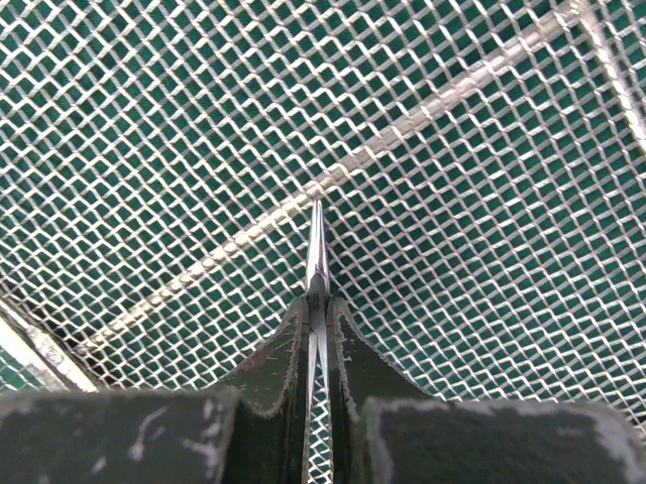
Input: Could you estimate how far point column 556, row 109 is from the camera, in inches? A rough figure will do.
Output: Point column 556, row 109 sits about 5 in away.
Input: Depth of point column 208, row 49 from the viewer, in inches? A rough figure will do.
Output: Maybe 5 in.
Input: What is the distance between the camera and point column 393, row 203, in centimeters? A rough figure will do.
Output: Somewhere near 14 cm.
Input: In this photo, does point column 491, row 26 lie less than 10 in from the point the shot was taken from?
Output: yes
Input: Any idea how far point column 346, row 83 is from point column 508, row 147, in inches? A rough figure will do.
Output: Straight line: 2 in.
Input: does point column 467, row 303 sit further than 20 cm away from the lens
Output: no
